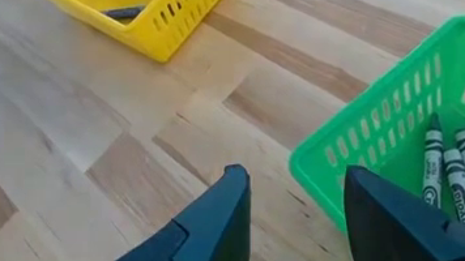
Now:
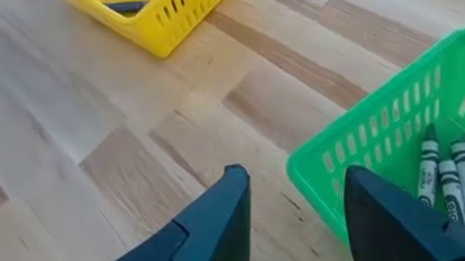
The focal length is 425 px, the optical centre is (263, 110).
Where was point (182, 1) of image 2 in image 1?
[178, 5]
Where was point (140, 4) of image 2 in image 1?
[136, 10]
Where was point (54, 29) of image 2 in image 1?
[54, 39]
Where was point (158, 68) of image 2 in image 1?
[158, 73]
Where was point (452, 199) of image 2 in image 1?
[458, 187]
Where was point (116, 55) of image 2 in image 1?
[117, 62]
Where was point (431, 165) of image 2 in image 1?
[436, 154]
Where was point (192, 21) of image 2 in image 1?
[190, 24]
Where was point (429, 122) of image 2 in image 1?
[431, 111]
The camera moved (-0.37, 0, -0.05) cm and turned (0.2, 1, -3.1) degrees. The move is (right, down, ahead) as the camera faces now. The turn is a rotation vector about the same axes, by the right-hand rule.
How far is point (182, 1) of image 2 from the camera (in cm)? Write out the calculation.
Same point in image 1: (178, 5)
Lens distortion: small
Corrected for the turn = (178, 5) rotated by (-0.2, -1, 3.1) degrees = (176, 2)
Shift in x = 176 - 182 = -6 px, too small to triangulate
Depth by eye ~ 27.7 cm
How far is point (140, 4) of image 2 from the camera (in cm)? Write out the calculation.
Same point in image 1: (136, 10)
Lens distortion: small
Corrected for the turn = (136, 10) rotated by (-0.2, -1, 3.1) degrees = (134, 4)
Shift in x = 134 - 140 = -6 px, too small to triangulate
Depth by eye ~ 33.0 cm
